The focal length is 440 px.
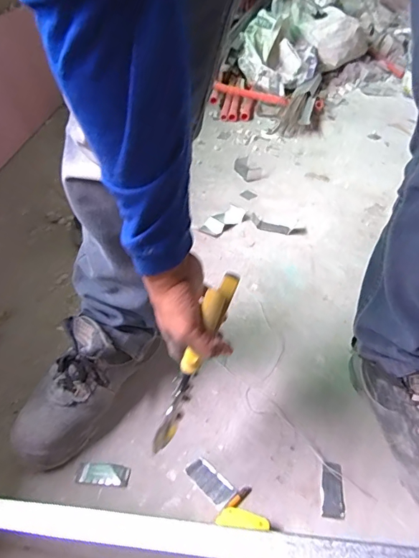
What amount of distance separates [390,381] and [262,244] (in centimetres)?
46.5

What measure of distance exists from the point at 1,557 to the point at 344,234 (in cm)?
84.9

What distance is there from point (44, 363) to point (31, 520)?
286mm

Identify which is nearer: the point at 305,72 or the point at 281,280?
the point at 281,280

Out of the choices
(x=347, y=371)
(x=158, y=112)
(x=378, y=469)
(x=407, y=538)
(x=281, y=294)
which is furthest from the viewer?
(x=281, y=294)

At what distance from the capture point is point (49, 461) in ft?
1.92

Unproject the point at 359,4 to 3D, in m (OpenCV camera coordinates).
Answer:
(0.736, -1.343, 2.149)

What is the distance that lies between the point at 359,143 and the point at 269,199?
0.46 metres

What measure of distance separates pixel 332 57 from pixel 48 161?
115.3 centimetres

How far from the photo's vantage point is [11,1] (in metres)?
1.23

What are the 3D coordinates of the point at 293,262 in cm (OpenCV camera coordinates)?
(17.8, -3.6, 92.5)

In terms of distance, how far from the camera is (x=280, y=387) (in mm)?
694

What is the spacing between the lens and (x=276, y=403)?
2.214ft

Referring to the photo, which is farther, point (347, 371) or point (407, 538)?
point (347, 371)

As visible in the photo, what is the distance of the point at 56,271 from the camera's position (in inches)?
34.73

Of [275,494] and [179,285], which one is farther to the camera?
[275,494]

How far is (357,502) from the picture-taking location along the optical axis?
1.853 ft

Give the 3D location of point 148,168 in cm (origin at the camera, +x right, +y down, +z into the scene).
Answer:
(-4.8, -8.6, 34.5)

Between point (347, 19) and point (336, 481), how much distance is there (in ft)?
5.50

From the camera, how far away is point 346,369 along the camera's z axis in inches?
28.24

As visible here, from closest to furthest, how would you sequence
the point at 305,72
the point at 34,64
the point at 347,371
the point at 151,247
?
the point at 151,247
the point at 347,371
the point at 34,64
the point at 305,72

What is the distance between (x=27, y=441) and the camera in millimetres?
567

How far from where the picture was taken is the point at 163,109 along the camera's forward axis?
325 mm
